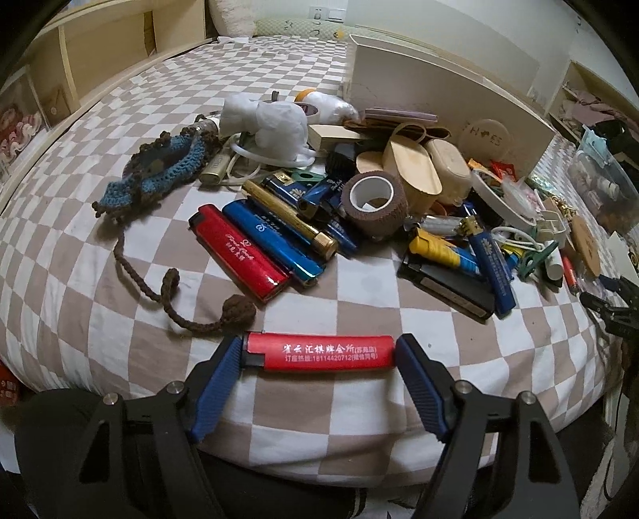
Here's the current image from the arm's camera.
[request] Give the depth of the point at (216,248) relative to the camera. (in inches) Round it. Just the number.
[reply] 5
[request] Please report the distance between the lens and the point at (371,205). (in inches) Round it. Just the number.
[reply] 6
[request] quick check: the point at (212,358) or the point at (380,348) closer to cam?
[reply] point at (212,358)
[request] Is the gap between the camera and the point at (445,85) smaller than 6 in?
[reply] No
[request] farther from camera: the point at (255,297) or the point at (522,286)?
[reply] point at (522,286)
